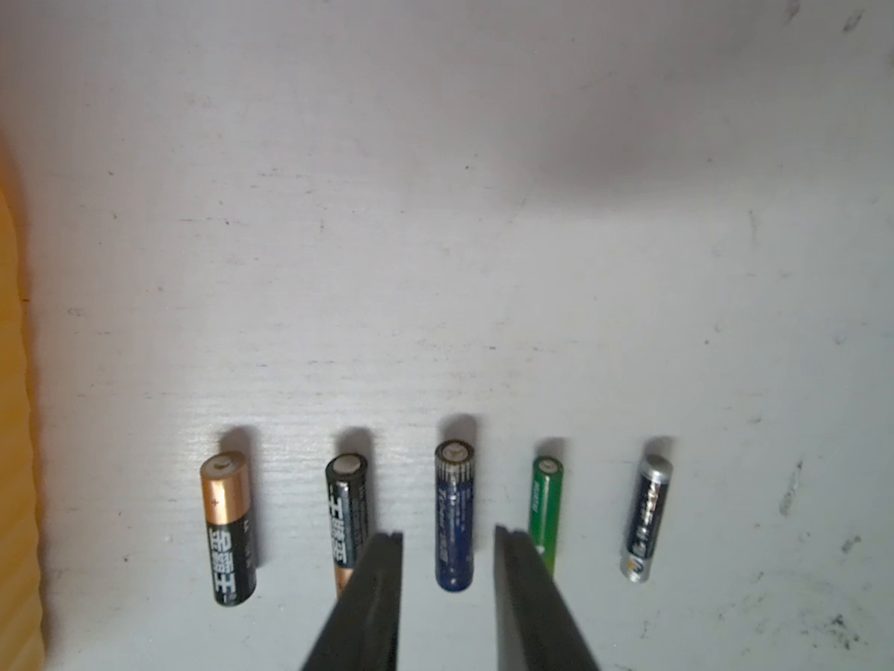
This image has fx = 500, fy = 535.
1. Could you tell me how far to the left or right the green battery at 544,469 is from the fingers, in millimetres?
33 to the right
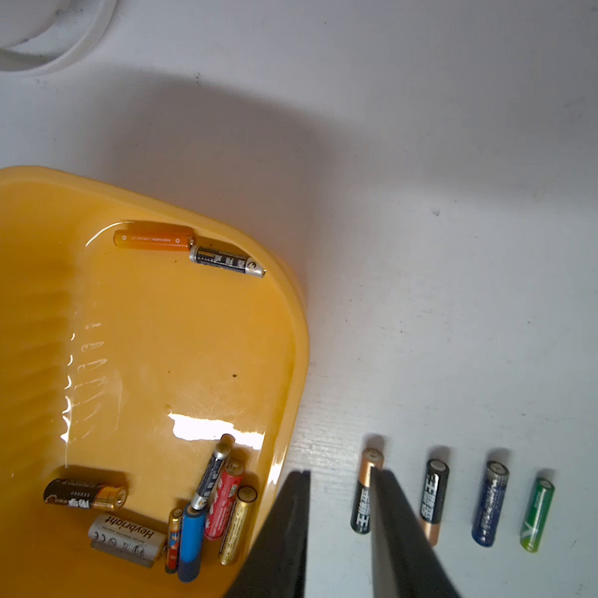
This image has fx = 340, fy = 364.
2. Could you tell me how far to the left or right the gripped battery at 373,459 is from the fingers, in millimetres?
23 to the right
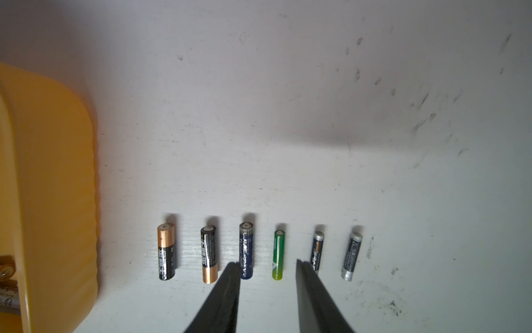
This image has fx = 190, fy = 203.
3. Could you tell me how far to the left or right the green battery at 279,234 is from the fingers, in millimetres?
12 to the right
